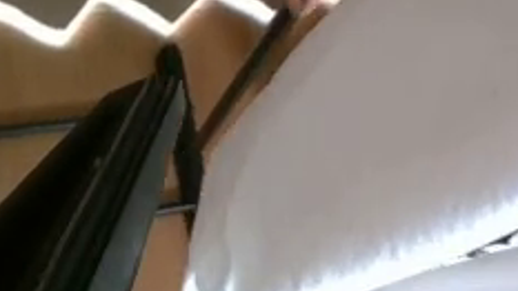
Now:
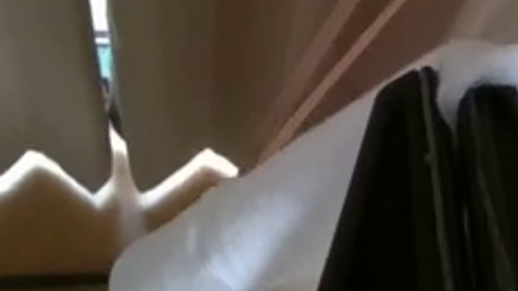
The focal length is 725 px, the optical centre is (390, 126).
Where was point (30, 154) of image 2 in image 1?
out of view
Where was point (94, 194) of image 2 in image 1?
out of view
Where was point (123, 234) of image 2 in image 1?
out of view
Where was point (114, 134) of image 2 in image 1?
out of view
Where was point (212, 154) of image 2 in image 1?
out of view
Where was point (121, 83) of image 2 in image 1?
out of view
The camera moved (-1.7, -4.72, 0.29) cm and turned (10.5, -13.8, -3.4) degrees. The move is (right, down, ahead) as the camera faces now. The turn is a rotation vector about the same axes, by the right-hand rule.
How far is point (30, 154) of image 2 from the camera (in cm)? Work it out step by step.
In image 1: out of view, so can't triangulate
Estimated depth ≈ 126.2 cm
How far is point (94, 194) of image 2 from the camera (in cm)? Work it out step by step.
In image 1: out of view, so can't triangulate
Estimated depth ≈ 127.7 cm
